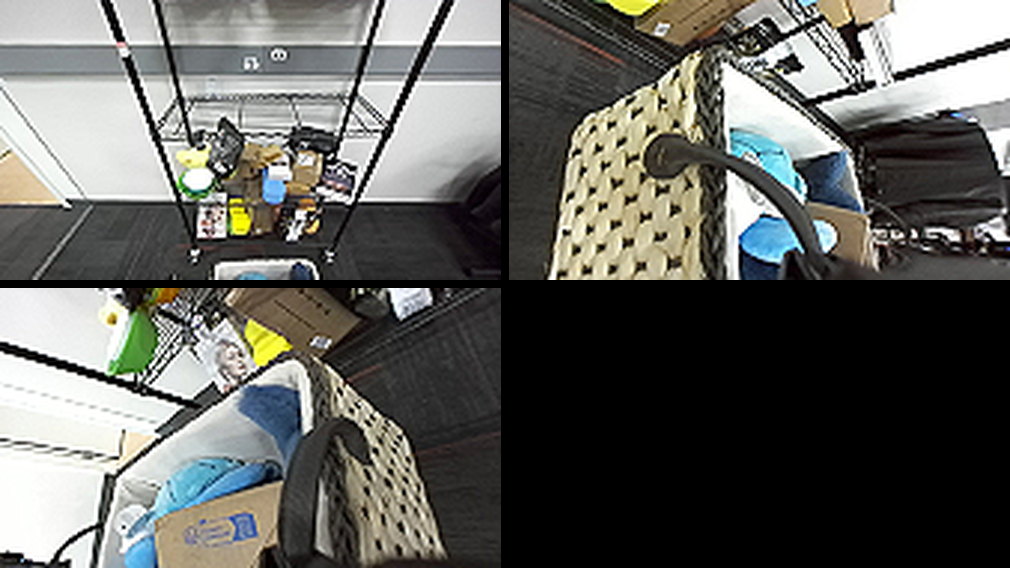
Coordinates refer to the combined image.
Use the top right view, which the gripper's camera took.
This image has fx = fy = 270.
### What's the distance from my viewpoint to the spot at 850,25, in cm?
67.3 cm

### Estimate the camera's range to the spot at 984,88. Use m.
1.412 m

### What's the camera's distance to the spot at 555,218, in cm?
63.7 cm

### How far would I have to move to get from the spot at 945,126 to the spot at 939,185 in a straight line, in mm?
336 mm

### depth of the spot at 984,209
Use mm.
1163 mm

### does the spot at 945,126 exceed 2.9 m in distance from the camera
no

